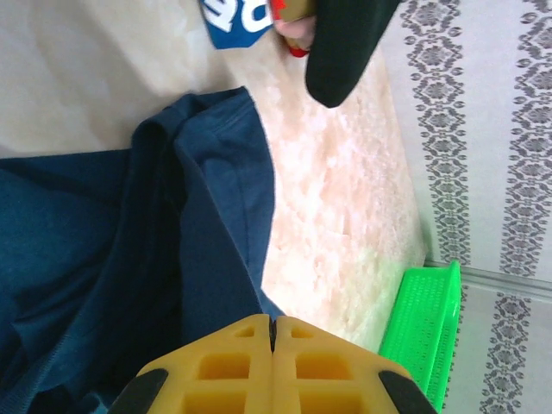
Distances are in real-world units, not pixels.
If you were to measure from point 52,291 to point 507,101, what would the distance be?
586 mm

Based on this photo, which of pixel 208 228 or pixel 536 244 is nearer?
pixel 208 228

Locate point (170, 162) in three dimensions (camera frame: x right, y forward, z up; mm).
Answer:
(-59, 199, 28)

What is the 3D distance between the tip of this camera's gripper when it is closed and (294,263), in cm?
27.3

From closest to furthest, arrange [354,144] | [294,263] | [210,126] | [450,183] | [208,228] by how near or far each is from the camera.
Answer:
[208,228] < [210,126] < [294,263] < [354,144] < [450,183]

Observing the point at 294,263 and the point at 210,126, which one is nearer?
the point at 210,126

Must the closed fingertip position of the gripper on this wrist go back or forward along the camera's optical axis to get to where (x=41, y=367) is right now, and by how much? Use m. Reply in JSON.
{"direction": "forward", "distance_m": 0.054}

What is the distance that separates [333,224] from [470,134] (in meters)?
0.316

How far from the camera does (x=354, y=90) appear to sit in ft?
1.444

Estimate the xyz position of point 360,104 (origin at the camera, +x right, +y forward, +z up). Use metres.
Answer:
(0.121, 0.457, 0.142)

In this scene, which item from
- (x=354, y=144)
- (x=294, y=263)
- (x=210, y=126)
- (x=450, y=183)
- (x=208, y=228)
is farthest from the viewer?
(x=450, y=183)

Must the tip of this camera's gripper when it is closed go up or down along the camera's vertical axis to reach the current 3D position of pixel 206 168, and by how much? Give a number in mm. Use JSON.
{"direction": "up", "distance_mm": 58}

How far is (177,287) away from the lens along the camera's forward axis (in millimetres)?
213

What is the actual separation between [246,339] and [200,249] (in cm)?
8.4

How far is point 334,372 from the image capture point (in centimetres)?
7.2

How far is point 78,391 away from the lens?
0.170m

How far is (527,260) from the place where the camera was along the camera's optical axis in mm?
759

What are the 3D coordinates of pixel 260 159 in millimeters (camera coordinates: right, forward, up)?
(-6, 225, 34)

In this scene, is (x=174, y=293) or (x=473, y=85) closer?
(x=174, y=293)

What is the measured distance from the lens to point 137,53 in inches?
7.78

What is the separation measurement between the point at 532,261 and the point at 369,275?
0.471 m

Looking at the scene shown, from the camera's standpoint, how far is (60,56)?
0.166 meters

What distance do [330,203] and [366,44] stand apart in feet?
0.738

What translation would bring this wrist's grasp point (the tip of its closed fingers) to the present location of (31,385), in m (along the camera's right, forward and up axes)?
(-0.103, 0.050, -0.041)

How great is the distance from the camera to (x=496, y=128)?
52.9cm

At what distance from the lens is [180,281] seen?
214 mm

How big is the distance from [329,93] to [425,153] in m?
0.447
